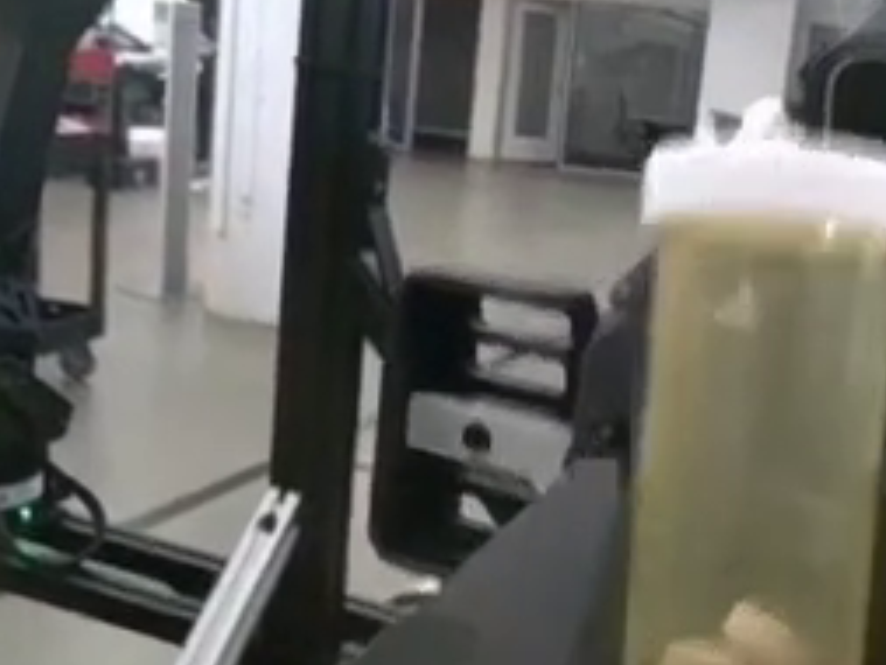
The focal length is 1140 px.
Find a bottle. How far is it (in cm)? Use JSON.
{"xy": [786, 218], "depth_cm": 9.6}
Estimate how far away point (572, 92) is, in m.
5.082
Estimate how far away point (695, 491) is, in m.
0.098
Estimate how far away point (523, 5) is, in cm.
502.0
